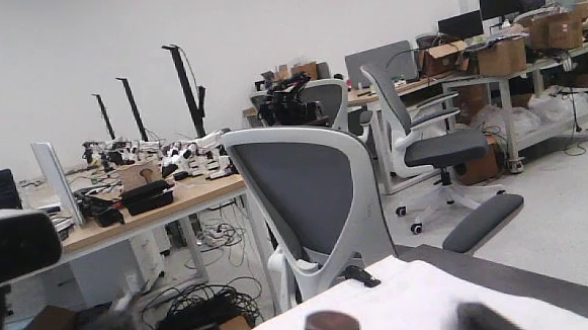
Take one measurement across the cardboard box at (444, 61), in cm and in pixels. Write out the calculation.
Actual size ≈ 17.6 cm
Edge pixels: (441, 46), (447, 71)
Apparent size = sqrt((447 - 441)^2 + (71 - 46)^2) = 26 px
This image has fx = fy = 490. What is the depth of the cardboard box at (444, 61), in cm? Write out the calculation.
Depth = focal length * actual size / apparent size = 490 * 17.6 / 26 = 331.7 cm
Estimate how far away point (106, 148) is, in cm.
378.3
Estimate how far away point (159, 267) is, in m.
3.266
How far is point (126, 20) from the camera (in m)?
4.258
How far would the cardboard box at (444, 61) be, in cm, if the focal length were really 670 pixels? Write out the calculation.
Depth = focal length * actual size / apparent size = 670 * 17.6 / 26 = 453.5 cm
